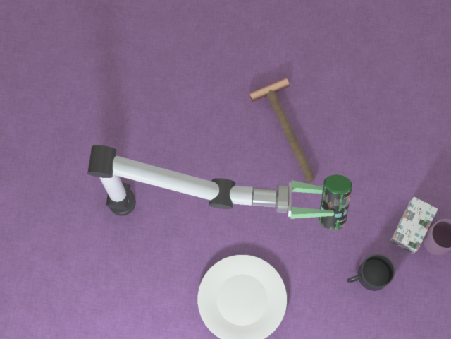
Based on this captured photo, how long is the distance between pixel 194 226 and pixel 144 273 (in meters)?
0.18

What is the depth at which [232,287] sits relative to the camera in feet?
8.91

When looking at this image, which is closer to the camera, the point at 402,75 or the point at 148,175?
the point at 148,175

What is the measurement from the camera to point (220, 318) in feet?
8.84

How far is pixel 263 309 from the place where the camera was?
2701 millimetres

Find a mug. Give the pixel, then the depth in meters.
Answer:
[375, 272], 2.720 meters

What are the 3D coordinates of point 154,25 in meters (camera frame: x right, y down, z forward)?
(-0.197, -0.400, 2.879)

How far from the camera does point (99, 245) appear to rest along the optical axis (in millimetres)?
2745

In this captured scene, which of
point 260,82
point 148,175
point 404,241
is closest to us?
point 148,175

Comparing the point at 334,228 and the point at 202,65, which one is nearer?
the point at 334,228

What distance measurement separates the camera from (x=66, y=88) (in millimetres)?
2841

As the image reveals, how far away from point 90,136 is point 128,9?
37.7cm

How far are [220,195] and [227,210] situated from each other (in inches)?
14.68

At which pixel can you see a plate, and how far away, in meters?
[242,298], 2.708 meters

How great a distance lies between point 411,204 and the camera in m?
2.69

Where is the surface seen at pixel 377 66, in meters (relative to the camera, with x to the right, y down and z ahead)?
(0.417, -0.284, 2.848)

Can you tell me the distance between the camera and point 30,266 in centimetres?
273.4

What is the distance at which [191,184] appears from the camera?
2366 millimetres

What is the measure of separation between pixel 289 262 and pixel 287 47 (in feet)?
1.95
